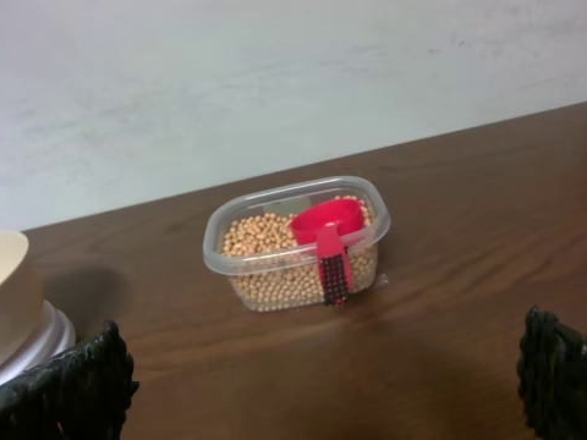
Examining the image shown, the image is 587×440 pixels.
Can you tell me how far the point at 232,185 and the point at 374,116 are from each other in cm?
24.2

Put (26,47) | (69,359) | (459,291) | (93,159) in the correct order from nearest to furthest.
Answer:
1. (69,359)
2. (459,291)
3. (26,47)
4. (93,159)

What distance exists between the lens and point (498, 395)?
246 mm

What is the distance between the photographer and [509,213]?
16.08 inches

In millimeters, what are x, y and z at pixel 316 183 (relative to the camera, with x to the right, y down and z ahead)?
(23, -36, 399)

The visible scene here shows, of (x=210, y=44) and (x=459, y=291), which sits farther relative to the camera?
(x=210, y=44)

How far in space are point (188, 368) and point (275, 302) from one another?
87mm

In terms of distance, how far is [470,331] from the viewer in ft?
0.960

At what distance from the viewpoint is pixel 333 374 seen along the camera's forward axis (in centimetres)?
28.9

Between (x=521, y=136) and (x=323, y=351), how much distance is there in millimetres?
458

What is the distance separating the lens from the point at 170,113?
1.854 ft

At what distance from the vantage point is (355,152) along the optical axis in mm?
627

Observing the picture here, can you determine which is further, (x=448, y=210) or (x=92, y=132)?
(x=92, y=132)

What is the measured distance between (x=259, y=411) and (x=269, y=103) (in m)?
0.424

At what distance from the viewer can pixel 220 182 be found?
0.625 m

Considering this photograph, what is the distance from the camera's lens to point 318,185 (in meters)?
0.398

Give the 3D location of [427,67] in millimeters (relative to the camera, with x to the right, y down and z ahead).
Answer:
(200, -227, 577)
